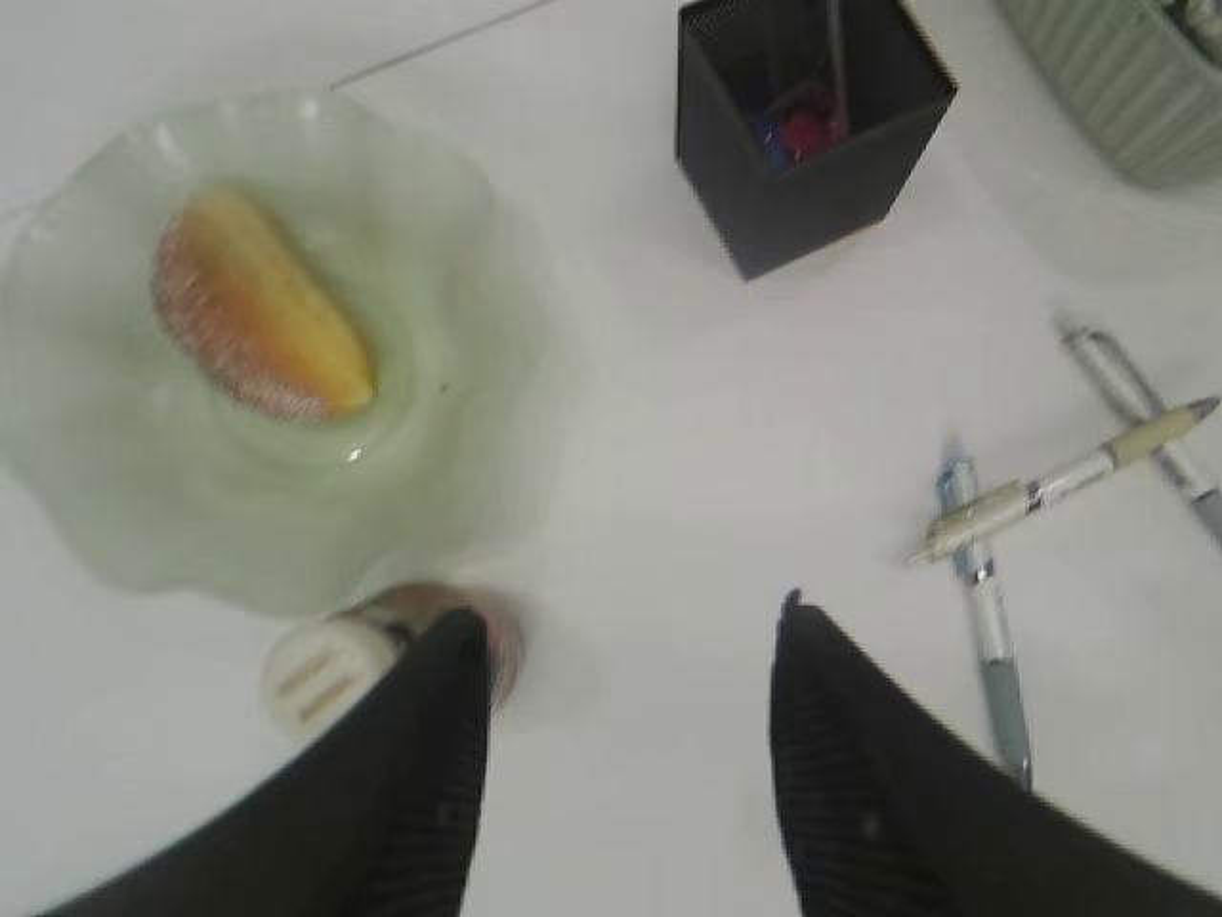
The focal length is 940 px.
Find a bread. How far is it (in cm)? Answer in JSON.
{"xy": [239, 300], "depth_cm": 36.1}
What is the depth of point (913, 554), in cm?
39.1
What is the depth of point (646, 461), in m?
0.41
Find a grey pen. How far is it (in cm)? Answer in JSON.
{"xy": [957, 482], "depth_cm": 39.0}
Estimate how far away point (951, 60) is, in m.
0.43
